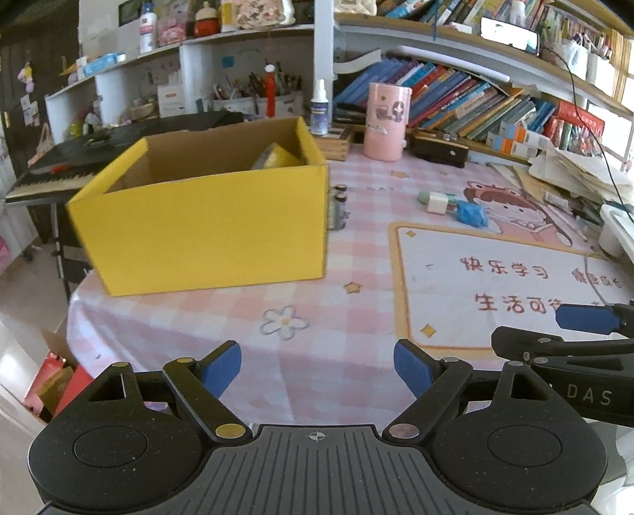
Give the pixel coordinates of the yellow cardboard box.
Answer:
(x=206, y=226)
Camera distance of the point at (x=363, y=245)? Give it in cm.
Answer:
33.9 cm
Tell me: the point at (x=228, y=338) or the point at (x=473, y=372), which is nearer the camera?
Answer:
the point at (x=473, y=372)
